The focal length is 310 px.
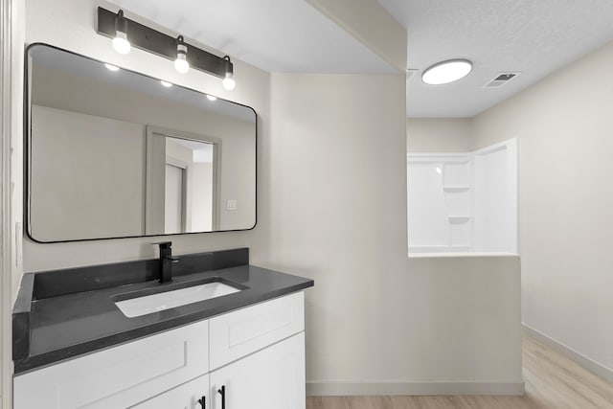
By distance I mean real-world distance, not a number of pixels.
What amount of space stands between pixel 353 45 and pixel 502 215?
2846mm

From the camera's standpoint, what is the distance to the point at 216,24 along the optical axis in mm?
1514

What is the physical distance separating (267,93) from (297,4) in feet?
2.30

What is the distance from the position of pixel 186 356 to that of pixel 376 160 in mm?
1599

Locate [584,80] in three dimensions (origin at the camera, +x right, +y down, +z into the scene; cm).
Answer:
(212, -94, 240)

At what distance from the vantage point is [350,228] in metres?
2.11

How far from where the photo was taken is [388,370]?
210 centimetres

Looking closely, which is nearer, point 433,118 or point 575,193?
point 575,193

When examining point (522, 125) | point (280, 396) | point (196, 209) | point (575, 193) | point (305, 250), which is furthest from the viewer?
point (522, 125)

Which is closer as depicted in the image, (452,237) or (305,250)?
(305,250)

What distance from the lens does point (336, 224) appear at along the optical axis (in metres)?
2.10

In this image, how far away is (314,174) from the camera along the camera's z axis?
208 centimetres

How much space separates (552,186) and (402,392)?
215cm

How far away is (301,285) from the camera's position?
149cm

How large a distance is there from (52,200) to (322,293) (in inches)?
60.0

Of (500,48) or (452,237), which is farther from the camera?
(452,237)

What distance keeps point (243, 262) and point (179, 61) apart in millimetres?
1125

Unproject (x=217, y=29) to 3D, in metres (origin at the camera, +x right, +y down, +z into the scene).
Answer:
(-0.44, -0.87, 1.55)

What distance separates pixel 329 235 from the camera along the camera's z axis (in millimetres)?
2098

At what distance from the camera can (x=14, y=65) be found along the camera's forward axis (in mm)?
797

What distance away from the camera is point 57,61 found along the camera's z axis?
1.22 m

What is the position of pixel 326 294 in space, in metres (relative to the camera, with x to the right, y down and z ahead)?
(0.13, 0.60, 2.10)

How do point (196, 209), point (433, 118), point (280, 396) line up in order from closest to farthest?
point (280, 396) < point (196, 209) < point (433, 118)
